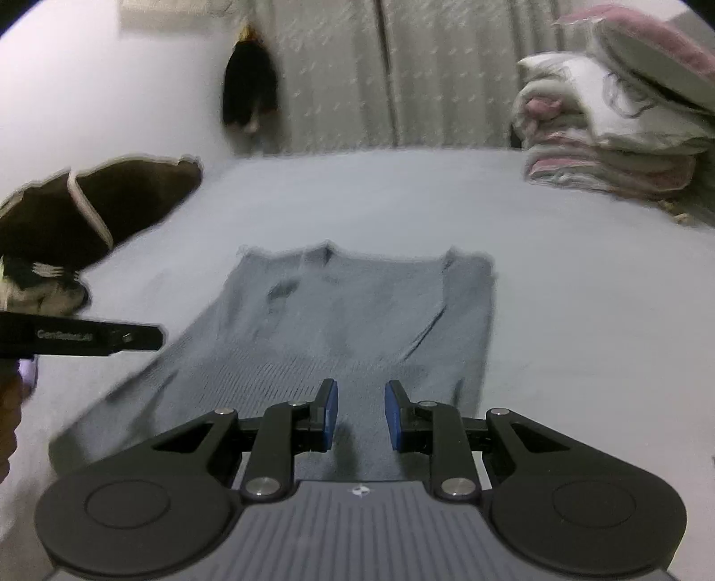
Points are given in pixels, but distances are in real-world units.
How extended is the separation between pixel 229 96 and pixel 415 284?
2.708 metres

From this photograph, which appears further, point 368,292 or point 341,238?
point 341,238

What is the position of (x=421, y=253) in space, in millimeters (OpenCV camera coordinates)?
(74, -71, 394)

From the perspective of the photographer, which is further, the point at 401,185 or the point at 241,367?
the point at 401,185

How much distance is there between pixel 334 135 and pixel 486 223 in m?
2.285

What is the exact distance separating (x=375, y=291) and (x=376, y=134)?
232.2 cm

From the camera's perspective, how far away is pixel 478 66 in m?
1.701

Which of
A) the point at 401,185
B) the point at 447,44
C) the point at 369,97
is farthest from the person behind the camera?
the point at 369,97

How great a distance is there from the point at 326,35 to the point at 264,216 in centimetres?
226.6

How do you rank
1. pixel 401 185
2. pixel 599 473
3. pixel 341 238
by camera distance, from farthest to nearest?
pixel 401 185, pixel 341 238, pixel 599 473

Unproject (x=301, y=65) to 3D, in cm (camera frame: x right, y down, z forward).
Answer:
(-46.0, -192.8, 205.3)

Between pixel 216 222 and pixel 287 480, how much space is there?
710 mm

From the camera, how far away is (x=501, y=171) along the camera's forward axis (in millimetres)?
785

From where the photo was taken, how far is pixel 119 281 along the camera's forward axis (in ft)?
1.541

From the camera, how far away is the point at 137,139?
153.6cm

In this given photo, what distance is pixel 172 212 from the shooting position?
2.842 feet

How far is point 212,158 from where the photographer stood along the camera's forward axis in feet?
7.420

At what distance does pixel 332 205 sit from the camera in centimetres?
62.0

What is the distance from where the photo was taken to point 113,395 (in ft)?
0.746

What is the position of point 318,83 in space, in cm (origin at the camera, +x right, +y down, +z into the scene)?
(-32.2, -175.8, 211.0)

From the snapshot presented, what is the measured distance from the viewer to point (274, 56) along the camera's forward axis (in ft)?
6.747

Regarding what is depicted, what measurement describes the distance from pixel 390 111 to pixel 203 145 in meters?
1.443

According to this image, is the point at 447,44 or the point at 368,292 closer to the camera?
the point at 368,292
